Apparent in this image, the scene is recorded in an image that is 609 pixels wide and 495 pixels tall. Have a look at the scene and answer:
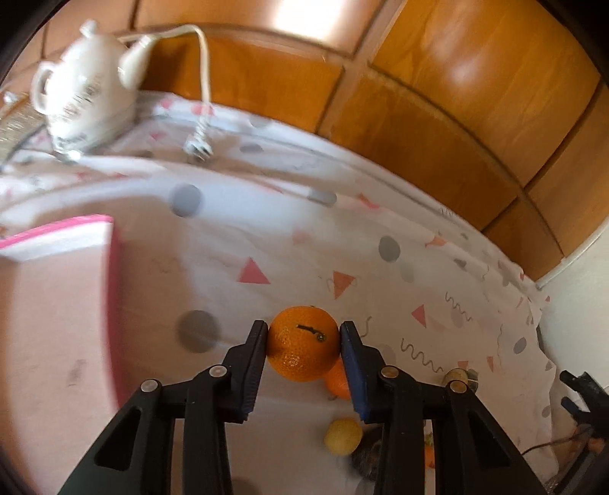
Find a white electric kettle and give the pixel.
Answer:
(82, 91)

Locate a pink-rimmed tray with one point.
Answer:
(50, 305)

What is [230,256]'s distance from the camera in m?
0.185

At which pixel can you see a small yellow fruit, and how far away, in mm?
[343, 436], 123 mm

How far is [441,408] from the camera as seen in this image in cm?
5.9

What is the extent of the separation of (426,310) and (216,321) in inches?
8.74

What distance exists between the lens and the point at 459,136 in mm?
258

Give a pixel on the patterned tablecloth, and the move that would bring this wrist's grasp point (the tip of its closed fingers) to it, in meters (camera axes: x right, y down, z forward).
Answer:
[267, 236], offset (-0.032, -0.061, 0.080)

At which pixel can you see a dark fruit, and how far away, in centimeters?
(367, 455), 11.7 centimeters

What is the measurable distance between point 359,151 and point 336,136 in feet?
0.138

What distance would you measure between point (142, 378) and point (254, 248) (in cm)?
13.8

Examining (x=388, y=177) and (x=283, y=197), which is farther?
(x=388, y=177)

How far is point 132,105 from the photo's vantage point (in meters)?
0.208

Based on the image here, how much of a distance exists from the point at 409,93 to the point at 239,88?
24.1 centimetres

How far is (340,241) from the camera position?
0.239 m

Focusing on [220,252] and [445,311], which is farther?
[445,311]

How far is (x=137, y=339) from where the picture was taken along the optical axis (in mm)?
123

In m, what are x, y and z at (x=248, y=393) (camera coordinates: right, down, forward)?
(-0.019, 0.044, 0.070)

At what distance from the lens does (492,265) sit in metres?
0.375

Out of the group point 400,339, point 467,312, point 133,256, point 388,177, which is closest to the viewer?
point 133,256

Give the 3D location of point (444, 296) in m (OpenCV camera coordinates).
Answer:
(0.187, 0.041, 0.267)

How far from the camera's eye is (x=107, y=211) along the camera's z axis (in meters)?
0.155
